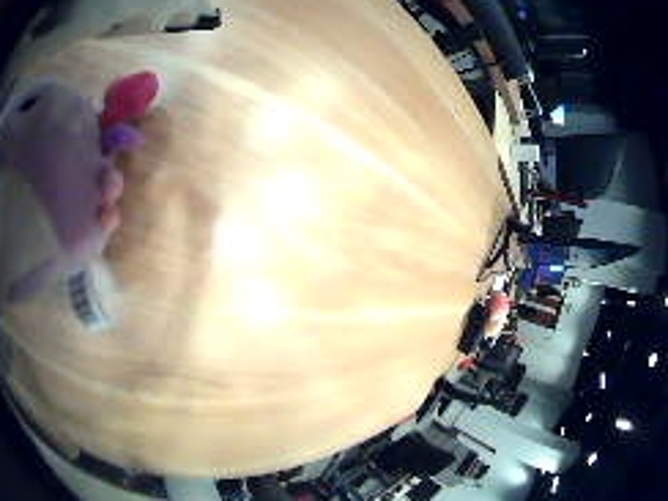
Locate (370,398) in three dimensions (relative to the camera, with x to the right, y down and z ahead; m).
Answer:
(0.058, 0.247, 0.301)

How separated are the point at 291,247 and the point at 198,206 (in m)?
0.077

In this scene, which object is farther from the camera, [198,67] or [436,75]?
[436,75]

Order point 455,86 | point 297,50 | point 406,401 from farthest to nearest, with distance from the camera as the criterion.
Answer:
point 406,401, point 455,86, point 297,50

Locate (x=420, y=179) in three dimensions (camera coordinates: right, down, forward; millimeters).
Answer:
(111, -88, 239)

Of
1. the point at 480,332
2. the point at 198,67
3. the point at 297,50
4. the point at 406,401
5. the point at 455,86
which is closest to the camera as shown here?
the point at 198,67

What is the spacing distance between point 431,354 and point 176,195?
1.590 ft

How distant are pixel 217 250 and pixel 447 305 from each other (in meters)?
0.400

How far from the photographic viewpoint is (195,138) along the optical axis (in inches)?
4.23

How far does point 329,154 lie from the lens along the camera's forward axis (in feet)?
0.537

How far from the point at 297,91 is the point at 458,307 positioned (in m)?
0.491

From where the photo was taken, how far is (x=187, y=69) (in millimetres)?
87

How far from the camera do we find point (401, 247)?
0.244 metres

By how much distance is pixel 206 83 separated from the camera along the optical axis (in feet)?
0.320

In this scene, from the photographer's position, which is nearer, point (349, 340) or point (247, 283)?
point (247, 283)

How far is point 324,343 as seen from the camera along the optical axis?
0.696 feet

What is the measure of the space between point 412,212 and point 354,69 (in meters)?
0.175

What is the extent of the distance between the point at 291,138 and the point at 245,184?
51 millimetres

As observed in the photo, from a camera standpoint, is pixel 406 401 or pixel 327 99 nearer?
pixel 327 99

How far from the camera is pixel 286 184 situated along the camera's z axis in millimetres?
151

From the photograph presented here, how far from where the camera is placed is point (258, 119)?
12.5 centimetres

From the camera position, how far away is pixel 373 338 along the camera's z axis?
0.843 feet

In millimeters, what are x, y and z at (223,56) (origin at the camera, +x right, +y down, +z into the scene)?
(-83, -135, 95)
